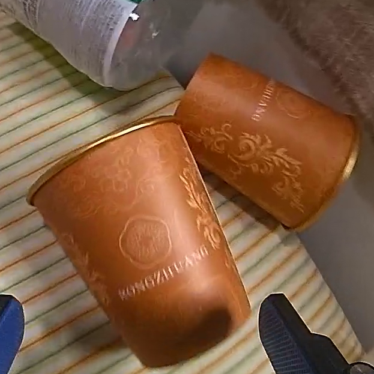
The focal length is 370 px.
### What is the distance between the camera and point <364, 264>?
Close to 21.4cm.

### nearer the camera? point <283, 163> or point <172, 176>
That's point <172, 176>.

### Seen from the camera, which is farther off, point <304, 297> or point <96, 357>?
It would be point <304, 297>.

